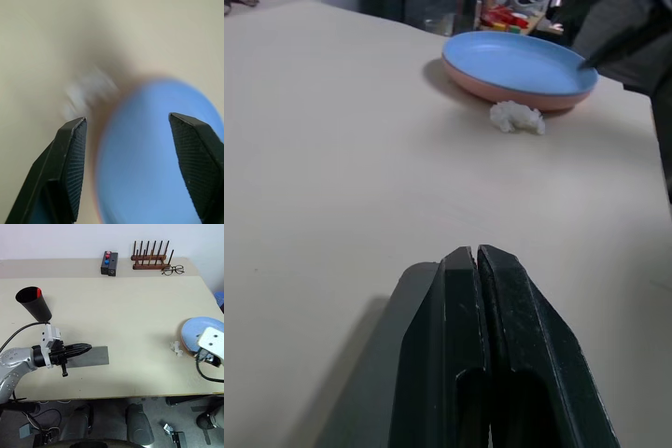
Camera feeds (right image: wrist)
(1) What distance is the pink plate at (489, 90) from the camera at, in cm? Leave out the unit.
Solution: 38.7
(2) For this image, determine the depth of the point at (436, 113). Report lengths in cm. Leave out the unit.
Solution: 37.4
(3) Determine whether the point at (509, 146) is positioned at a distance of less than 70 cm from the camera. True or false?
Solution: true
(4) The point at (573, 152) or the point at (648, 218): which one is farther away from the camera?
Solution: point at (573, 152)
